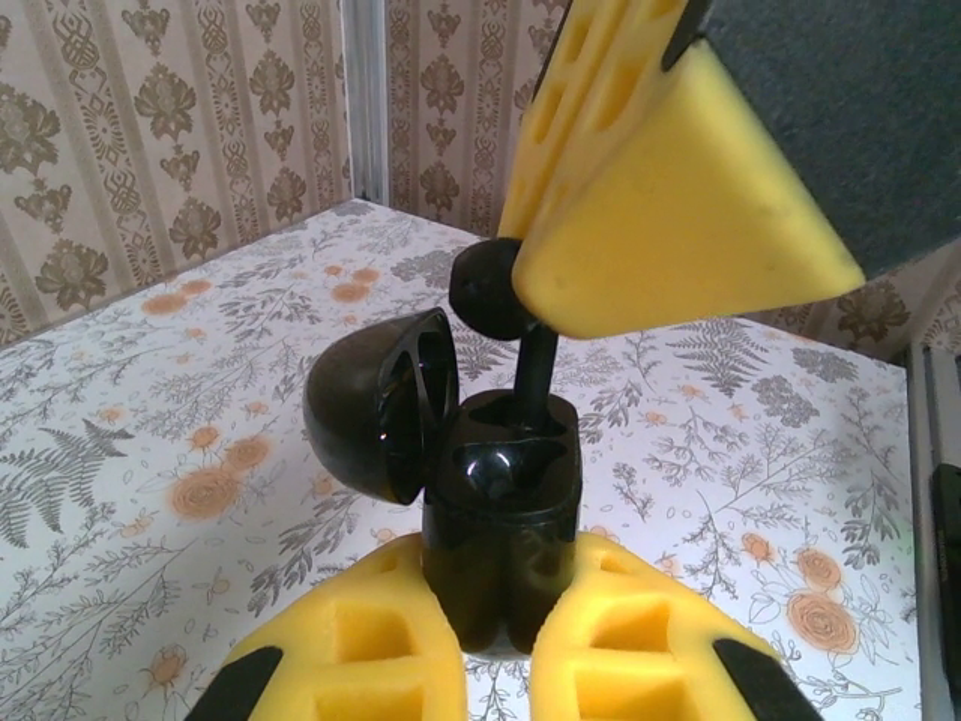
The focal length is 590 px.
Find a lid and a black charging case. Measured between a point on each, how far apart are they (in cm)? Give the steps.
Lid: at (376, 412), depth ≈ 7.5 cm
Black charging case: at (499, 518), depth ≈ 7.5 cm
Difference across the image ≈ 2.1 cm
Depth difference = 7.5 - 7.5 = 0.0 cm
Total distance = √(difference across the image² + depth difference²) = √(2.1² + 0.0²) = 2.1 cm
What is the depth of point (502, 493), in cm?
8.2
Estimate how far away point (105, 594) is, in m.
0.330
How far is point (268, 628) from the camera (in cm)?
7.0
